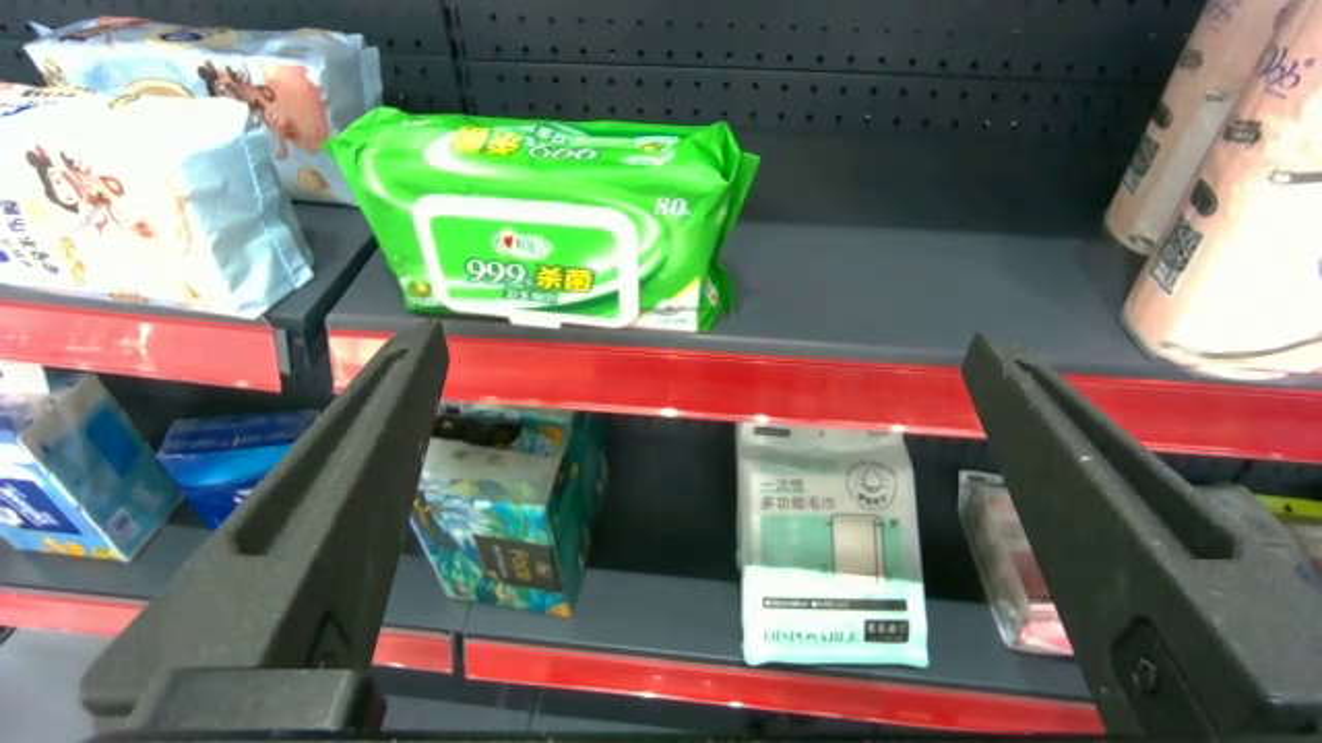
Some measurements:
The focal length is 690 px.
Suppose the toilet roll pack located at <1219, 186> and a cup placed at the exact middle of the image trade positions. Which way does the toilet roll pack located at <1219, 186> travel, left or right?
Left.
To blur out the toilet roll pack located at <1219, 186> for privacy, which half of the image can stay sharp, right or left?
Left.
